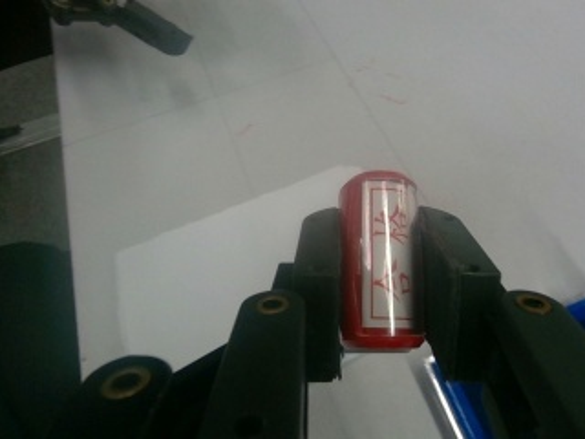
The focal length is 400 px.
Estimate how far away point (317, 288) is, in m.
0.077
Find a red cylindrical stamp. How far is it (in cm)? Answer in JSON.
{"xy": [377, 202], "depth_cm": 9.7}
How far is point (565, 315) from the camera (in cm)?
6.9
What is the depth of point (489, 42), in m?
0.296
